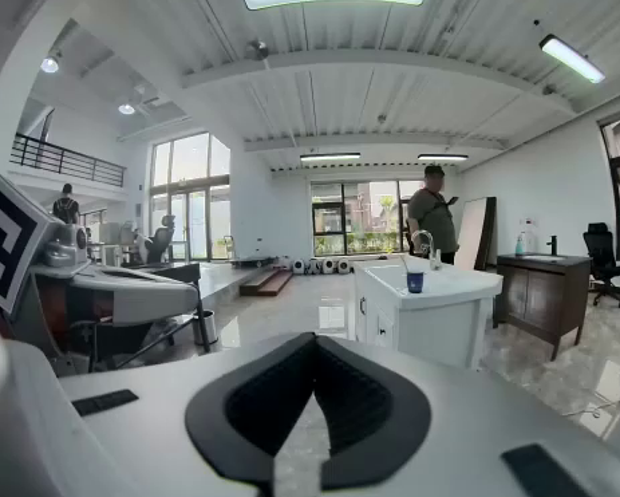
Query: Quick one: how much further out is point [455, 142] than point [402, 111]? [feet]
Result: 1.8
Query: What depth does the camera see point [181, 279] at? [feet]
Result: 4.5
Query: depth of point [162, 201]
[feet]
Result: 18.6
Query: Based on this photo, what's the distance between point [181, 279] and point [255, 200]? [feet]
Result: 13.3
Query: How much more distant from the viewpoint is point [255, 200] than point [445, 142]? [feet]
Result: 6.9
